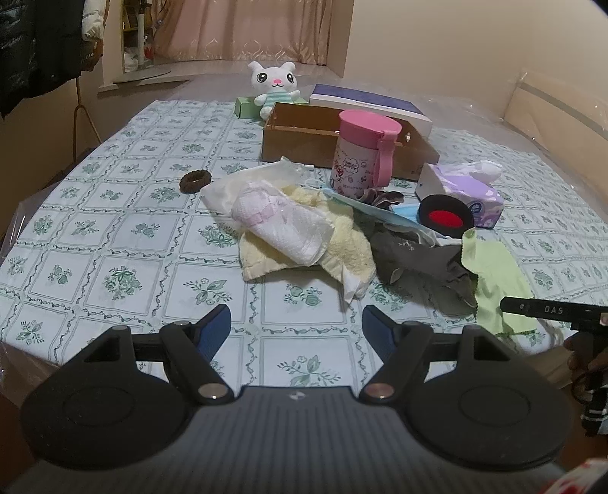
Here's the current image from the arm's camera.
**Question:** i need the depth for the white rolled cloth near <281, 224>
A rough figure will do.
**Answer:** 12 inches

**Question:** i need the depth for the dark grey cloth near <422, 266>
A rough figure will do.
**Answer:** 11 inches

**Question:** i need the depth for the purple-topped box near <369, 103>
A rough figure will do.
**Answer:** 30 inches

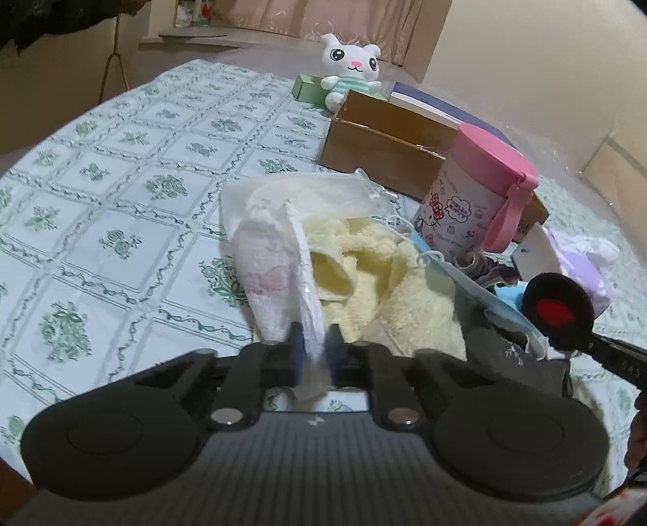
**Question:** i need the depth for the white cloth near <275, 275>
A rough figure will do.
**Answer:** 6 inches

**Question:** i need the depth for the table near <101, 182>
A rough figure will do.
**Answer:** 10 inches

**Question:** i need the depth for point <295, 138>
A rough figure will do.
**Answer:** 16 inches

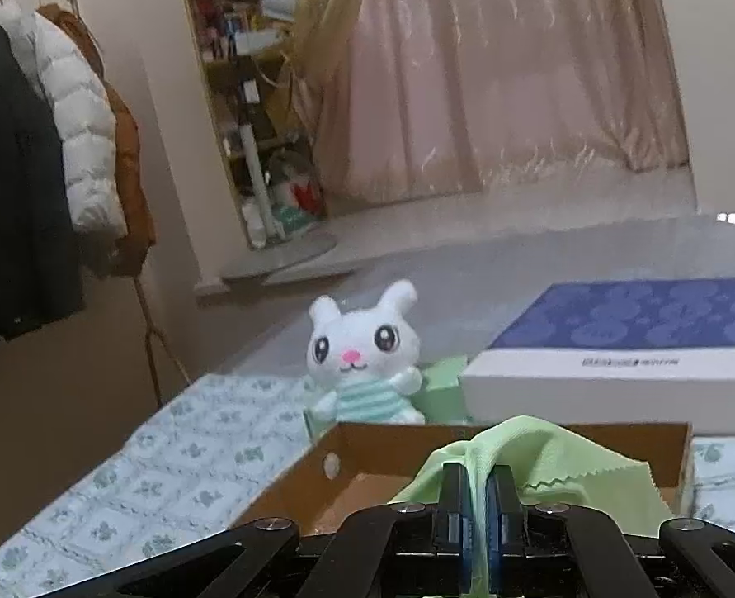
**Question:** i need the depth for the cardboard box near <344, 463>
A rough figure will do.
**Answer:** 24 inches

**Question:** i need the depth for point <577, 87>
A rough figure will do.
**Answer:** 76 inches

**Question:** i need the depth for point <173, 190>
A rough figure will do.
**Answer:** 73 inches

